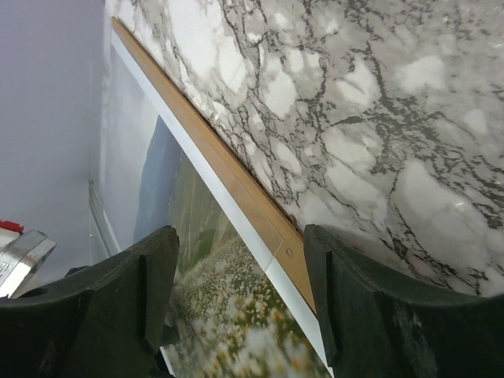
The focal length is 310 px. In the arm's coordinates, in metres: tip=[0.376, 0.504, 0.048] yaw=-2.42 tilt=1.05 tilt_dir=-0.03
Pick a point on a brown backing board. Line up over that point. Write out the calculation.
Brown backing board: at (280, 236)
Going straight down, the gripper lands at: (282, 219)
Gap right in the picture ≈ 0.000 m
Gap up in the picture ≈ -0.009 m
Picture right, in the arm's axes = (cos(yaw), sin(yaw)) = (cos(-2.42), sin(-2.42)) = (-0.751, -0.661)
Picture up, in the arm's axes = (-sin(yaw), cos(yaw)) = (0.661, -0.751)
Move = gap right × picture right + gap up × picture up = 0.000 × (-0.751, -0.661) + (-0.009) × (0.661, -0.751) = (-0.006, 0.007) m
New position = tip + move = (0.376, 0.504) + (-0.006, 0.007) = (0.370, 0.511) m
Length of the move = √((-0.006)² + 0.007²) = 0.009 m
Lined up before moving (within 0.02 m)? 0.009 < 0.02, so yes
